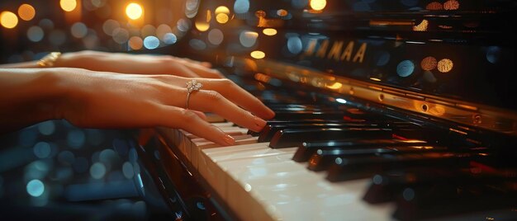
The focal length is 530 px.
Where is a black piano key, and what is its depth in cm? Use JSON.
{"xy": [400, 162], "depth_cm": 27.4}
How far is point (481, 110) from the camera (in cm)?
30.6
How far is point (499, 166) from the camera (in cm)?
28.5
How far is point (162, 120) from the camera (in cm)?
35.7
